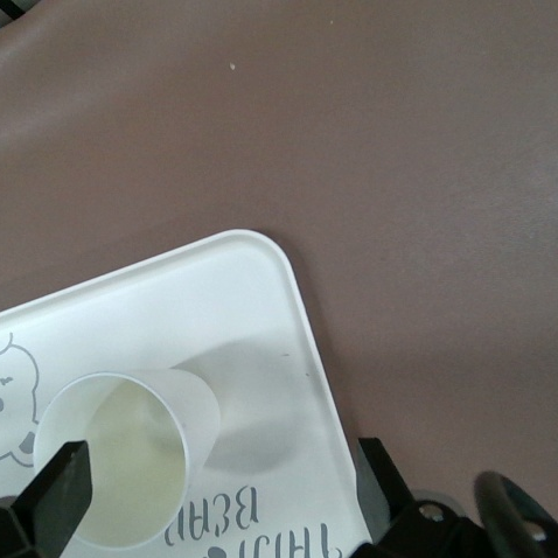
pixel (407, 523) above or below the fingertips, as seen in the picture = below
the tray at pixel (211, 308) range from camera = 27.6 centimeters
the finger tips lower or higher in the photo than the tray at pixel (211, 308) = lower
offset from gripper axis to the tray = 1.3 centimeters left and 3.0 centimeters up
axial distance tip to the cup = 10.6 centimeters
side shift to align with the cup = 5.2 centimeters left
